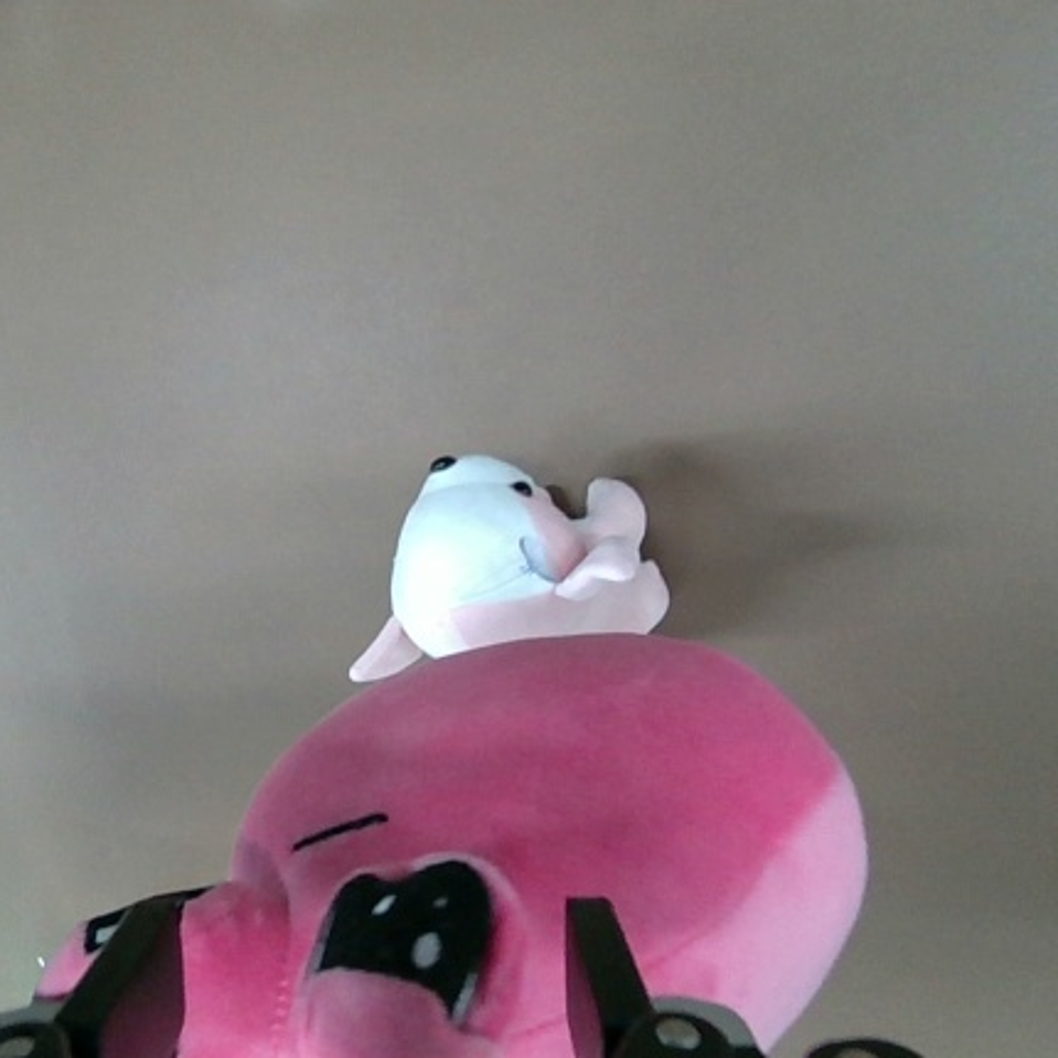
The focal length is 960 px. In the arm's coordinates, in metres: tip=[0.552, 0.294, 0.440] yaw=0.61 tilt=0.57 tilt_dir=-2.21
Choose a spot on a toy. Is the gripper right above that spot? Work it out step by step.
Toy: pixel (650, 810)
Where the gripper would land: (825, 499)
Gap right in the image ≈ 0.036 m, ignoring height (the point only appears left of the landing spot because of the viewpoint)
Gap up in the image ≈ 0.016 m, ignoring height (the point only appears below the landing spot because of the viewpoint)
Image right, in the arm's axes = (cos(yaw), sin(yaw)) = (cos(0.61), sin(0.61)) = (0.820, 0.573)
Image up, in the arm's axes = (-sin(yaw), cos(yaw)) = (-0.573, 0.820)
Move = gap right * image right + gap up * image up = 0.036 * (0.820, 0.573) + 0.016 * (-0.573, 0.820) = (0.020, 0.034) m
Goal = tip + move = (0.552, 0.294) + (0.020, 0.034) = (0.572, 0.328) m
Length of the move = sqrt(0.020^2 + 0.034^2) = 0.039 m
Lined up (within 0.02 m)? 0.039 >= 0.02, so no
